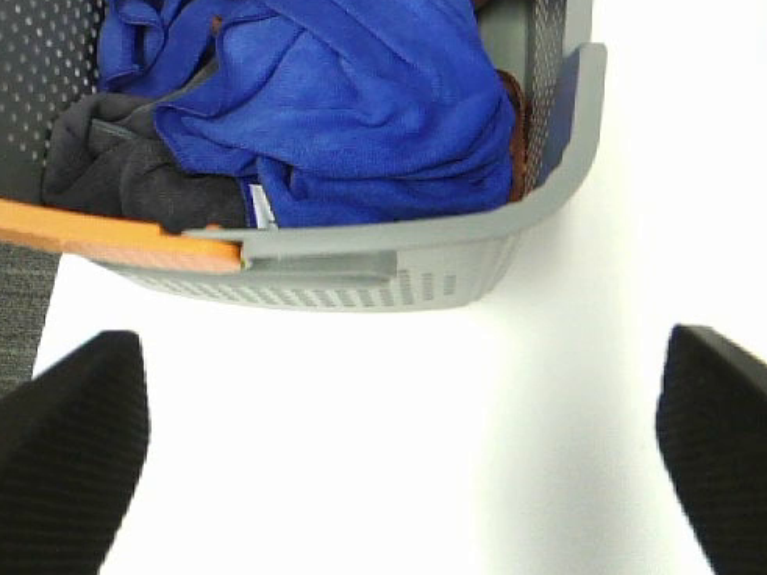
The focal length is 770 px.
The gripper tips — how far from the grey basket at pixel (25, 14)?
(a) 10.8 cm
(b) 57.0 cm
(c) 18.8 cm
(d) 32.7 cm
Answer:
d
